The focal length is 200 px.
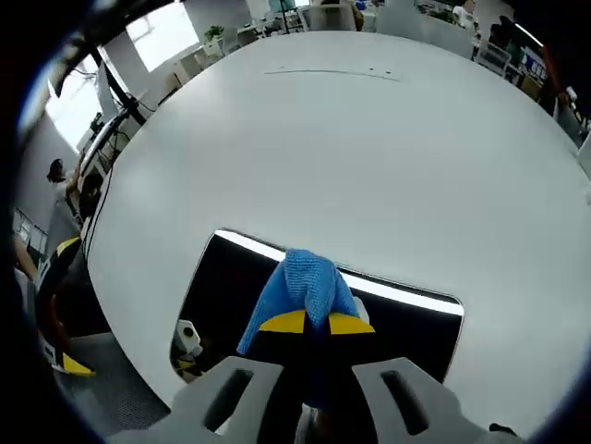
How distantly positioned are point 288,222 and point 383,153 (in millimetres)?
124

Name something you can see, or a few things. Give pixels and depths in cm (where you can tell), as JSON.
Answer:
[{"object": "blue cloth", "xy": [302, 282], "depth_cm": 10.1}, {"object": "white table", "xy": [351, 148], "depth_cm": 19.5}, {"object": "mirror", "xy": [406, 324]}]

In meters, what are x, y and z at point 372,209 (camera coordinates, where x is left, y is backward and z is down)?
(-0.058, -0.160, -0.013)

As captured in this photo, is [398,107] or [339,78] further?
[339,78]

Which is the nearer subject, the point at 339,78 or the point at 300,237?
the point at 300,237

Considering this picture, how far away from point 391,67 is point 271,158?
1.199 ft

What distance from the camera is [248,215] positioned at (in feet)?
0.58

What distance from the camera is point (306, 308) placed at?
0.10m

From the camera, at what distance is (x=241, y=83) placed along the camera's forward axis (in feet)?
1.12

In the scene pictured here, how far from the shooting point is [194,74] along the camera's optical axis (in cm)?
267.0

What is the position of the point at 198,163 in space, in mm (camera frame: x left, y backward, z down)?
(150, -232, -86)

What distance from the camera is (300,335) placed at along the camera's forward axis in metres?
0.08

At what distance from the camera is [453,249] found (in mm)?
131

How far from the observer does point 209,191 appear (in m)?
0.20

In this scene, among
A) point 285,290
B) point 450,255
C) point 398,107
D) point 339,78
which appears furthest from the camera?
point 339,78

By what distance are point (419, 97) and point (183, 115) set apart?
0.49 metres

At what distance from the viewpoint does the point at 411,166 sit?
173 mm

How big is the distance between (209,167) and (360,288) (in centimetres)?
22.2
